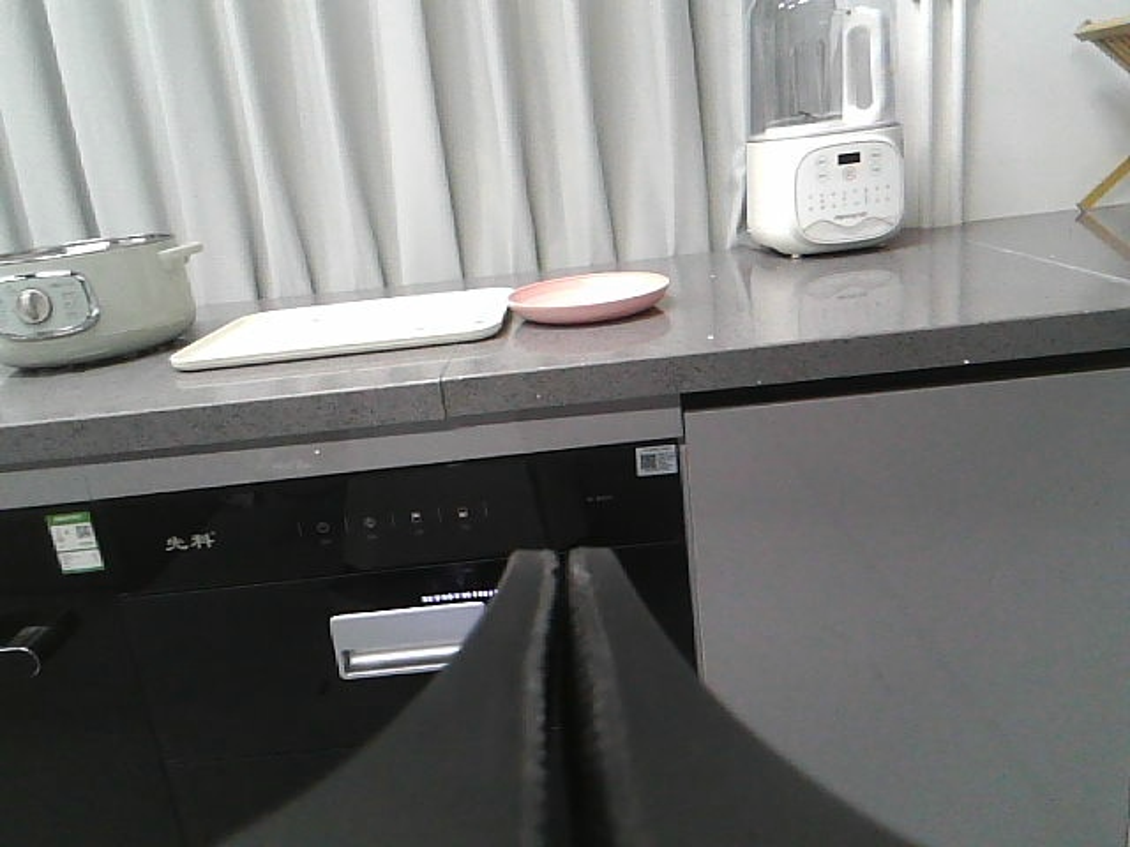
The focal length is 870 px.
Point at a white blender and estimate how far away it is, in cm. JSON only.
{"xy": [825, 136], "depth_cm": 118.8}
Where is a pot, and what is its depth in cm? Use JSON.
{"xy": [96, 299], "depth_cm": 103.1}
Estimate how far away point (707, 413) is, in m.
0.849
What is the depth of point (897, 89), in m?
1.340
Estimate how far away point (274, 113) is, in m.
1.390
